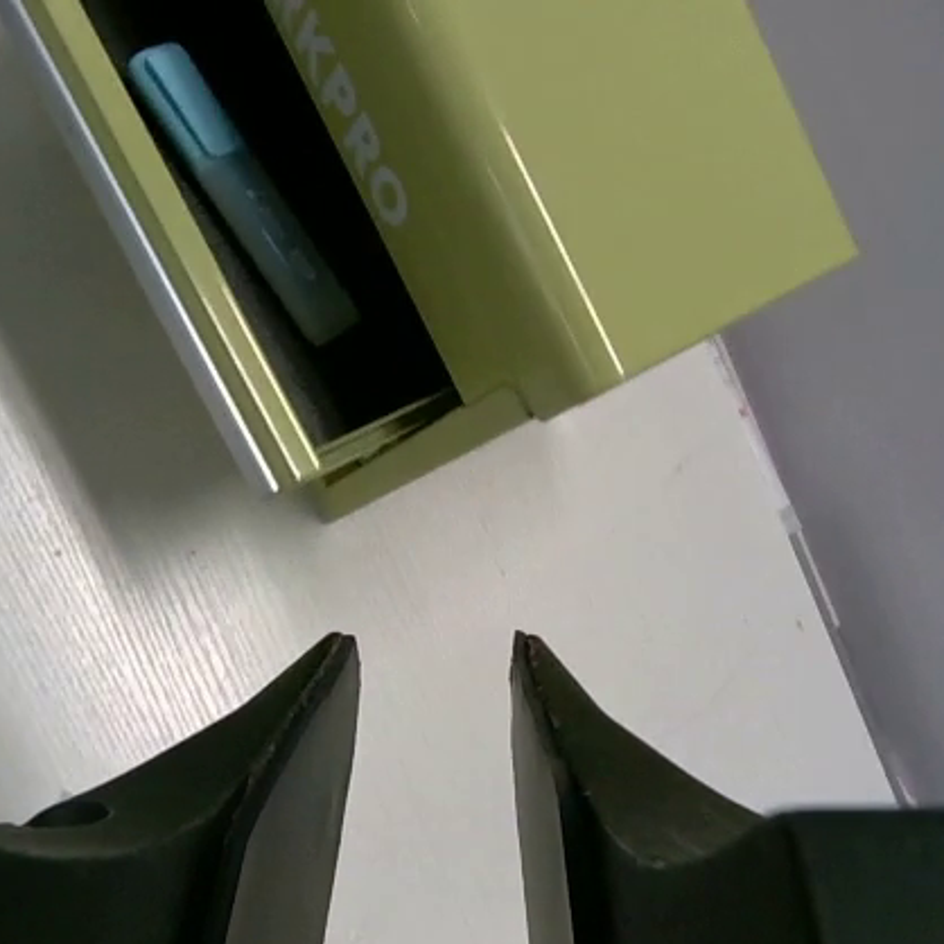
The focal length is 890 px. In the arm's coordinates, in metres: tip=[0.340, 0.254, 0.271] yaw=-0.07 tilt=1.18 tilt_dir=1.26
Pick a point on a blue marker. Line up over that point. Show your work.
Blue marker: pixel (170, 89)
Spot straight below the gripper: (145, 711)
Offset right in the image ≈ -0.030 m, ignoring height (the point only appears right of the landing spot because of the viewpoint)
Offset up in the image ≈ 0.208 m
Image right, in the arm's axes = (cos(yaw), sin(yaw)) = (cos(-0.07), sin(-0.07)) = (0.998, -0.070)
Image up, in the arm's axes = (-sin(yaw), cos(yaw)) = (0.070, 0.998)
Move = offset right · image right + offset up · image up = -0.030 · (0.998, -0.070) + 0.208 · (0.070, 0.998) = (-0.015, 0.210) m
New position = tip + move = (0.340, 0.254) + (-0.015, 0.210) = (0.325, 0.464) m
Distance to move = √((-0.015)² + 0.210²) = 0.211 m
Lined up to begin with (within 0.02 m)? 0.211 ≥ 0.02, so no
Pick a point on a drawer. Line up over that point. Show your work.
Drawer: pixel (547, 193)
Spot straight below the gripper: (145, 711)
Offset right in the image ≈ 0.057 m
Offset up in the image ≈ 0.135 m
Image right, in the arm's axes = (cos(yaw), sin(yaw)) = (cos(-0.07), sin(-0.07)) = (0.998, -0.070)
Image up, in the arm's axes = (-sin(yaw), cos(yaw)) = (0.070, 0.998)
Move = offset right · image right + offset up · image up = 0.057 · (0.998, -0.070) + 0.135 · (0.070, 0.998) = (0.066, 0.131) m
New position = tip + move = (0.340, 0.254) + (0.066, 0.131) = (0.406, 0.385) m
Distance to move = √(0.066² + 0.131²) = 0.147 m
Lined up to begin with (within 0.02 m)? 0.147 ≥ 0.02, so no
